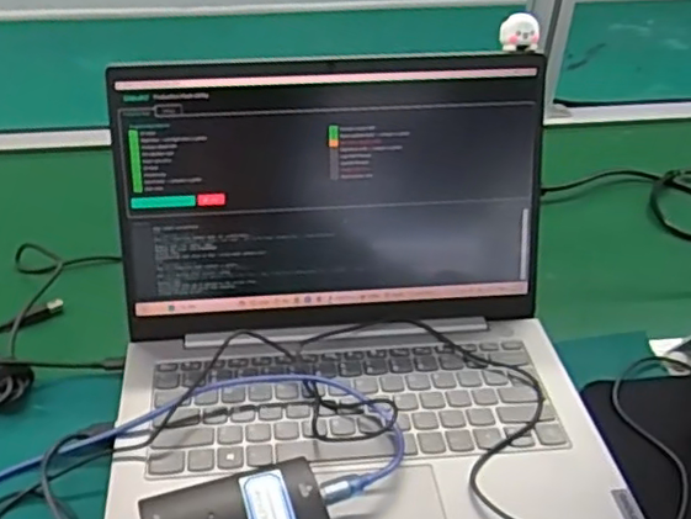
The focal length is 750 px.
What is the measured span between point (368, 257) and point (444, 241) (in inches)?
2.43

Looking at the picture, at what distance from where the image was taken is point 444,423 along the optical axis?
52.0cm

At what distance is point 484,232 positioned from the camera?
60.3 centimetres

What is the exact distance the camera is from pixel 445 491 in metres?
0.47

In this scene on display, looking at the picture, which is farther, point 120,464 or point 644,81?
point 644,81

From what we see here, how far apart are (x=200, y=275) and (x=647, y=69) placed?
2.724 ft

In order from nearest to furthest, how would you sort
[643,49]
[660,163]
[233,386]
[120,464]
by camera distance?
1. [120,464]
2. [233,386]
3. [660,163]
4. [643,49]

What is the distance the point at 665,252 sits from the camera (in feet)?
2.54

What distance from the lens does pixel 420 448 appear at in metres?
0.50

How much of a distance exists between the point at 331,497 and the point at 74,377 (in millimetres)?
228

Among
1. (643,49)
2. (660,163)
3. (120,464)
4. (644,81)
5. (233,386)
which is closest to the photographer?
(120,464)

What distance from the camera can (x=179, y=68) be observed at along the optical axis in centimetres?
53.5

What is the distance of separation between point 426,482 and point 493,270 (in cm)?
20.0

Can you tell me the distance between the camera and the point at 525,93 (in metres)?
0.58

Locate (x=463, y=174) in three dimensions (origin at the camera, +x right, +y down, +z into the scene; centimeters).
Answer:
(9.4, -6.8, 60.6)

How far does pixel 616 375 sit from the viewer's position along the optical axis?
57.1 cm

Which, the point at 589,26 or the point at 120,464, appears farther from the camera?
the point at 589,26

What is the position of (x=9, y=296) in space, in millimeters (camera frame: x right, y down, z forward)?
(-313, 34, 678)

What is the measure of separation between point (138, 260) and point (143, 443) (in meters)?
0.14

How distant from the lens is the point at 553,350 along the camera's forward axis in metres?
0.59

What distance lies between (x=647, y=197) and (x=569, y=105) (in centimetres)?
22.6

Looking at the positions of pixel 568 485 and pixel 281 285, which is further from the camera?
pixel 281 285

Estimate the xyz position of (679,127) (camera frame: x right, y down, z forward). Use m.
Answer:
(0.404, -0.160, 0.934)
